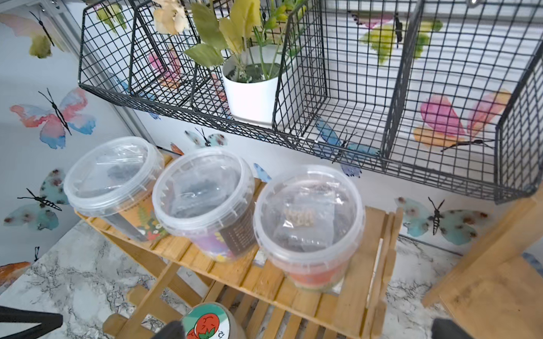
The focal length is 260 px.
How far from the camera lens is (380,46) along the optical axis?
0.334 metres

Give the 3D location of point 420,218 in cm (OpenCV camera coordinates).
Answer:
(27.9, 8.5, 44.6)

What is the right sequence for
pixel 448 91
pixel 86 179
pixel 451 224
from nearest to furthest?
pixel 86 179 → pixel 448 91 → pixel 451 224

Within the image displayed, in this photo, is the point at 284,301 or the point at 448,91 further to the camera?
the point at 448,91

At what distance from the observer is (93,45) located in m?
0.658

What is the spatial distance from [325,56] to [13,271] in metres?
0.811

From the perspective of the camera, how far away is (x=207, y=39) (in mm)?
298

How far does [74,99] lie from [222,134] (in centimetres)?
36.6

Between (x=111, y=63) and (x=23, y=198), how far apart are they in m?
0.343

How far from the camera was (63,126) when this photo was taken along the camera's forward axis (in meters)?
0.684

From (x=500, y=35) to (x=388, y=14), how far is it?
121mm

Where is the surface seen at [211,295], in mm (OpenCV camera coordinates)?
(-105, 211, 465)

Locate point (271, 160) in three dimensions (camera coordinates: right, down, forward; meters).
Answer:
(0.005, -0.016, 0.593)

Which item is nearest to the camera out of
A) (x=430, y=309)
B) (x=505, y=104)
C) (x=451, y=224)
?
(x=505, y=104)

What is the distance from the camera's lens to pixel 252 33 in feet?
0.983

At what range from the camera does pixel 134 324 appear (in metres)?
0.345

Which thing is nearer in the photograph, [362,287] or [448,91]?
[362,287]

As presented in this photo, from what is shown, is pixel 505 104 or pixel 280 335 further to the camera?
pixel 280 335

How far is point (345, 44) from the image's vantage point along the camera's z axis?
1.137ft

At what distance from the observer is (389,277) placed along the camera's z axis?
0.587 feet

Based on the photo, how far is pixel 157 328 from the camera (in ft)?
1.535

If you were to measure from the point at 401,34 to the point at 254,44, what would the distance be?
0.597 ft

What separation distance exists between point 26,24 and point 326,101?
62.8 cm
